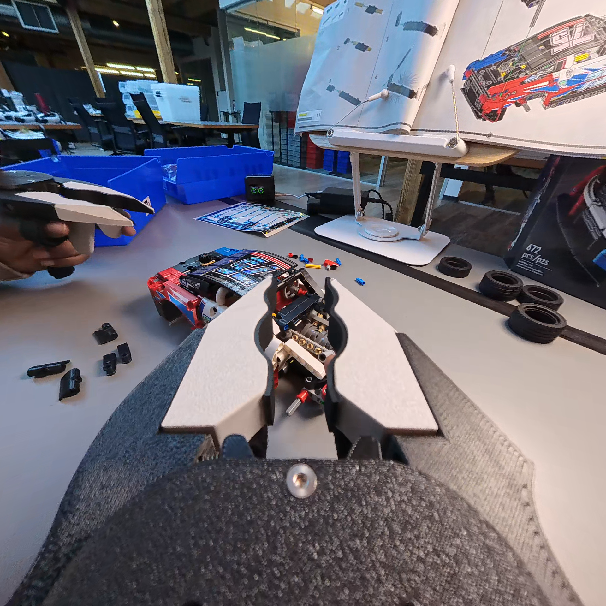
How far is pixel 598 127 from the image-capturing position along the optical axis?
25.3cm

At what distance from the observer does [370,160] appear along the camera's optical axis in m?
4.932

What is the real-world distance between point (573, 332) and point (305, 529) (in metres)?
0.380

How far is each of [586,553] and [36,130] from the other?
326.4cm

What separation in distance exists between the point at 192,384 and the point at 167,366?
0.013 m

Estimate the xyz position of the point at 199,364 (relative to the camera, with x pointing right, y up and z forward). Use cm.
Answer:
(-3.2, -1.9, 8.0)

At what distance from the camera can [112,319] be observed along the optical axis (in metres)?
0.282

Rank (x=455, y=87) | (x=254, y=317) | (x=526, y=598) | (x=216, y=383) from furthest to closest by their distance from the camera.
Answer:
(x=455, y=87)
(x=254, y=317)
(x=216, y=383)
(x=526, y=598)

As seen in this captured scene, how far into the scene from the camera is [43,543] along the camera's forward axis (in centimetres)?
13.4

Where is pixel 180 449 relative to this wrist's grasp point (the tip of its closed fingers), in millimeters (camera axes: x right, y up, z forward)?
(-28, -48, -95)

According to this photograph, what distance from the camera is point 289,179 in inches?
166.44

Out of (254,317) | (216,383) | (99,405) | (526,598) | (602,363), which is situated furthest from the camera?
(602,363)

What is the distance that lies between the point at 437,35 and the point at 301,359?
1.391 ft

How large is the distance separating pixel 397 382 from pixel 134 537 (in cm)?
6.6

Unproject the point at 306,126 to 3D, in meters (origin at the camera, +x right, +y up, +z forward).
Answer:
(0.007, 0.316, 0.454)

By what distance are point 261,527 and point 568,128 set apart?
422mm

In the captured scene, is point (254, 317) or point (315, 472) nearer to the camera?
point (315, 472)

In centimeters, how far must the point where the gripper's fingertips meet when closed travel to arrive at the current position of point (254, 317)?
5.9

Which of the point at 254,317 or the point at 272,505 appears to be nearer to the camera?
the point at 272,505

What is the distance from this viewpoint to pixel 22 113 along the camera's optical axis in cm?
226.5

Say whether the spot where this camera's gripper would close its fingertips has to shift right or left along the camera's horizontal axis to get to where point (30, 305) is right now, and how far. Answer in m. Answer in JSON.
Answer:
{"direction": "left", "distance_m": 0.322}

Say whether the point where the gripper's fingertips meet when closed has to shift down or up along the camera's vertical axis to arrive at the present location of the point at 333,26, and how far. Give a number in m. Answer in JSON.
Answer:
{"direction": "up", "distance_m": 0.431}

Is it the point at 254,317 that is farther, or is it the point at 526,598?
the point at 254,317

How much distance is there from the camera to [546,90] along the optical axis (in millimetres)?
272

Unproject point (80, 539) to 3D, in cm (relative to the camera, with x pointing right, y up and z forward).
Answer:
(-4.0, -4.2, 4.5)

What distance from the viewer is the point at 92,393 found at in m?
0.208

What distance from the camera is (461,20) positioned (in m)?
0.307
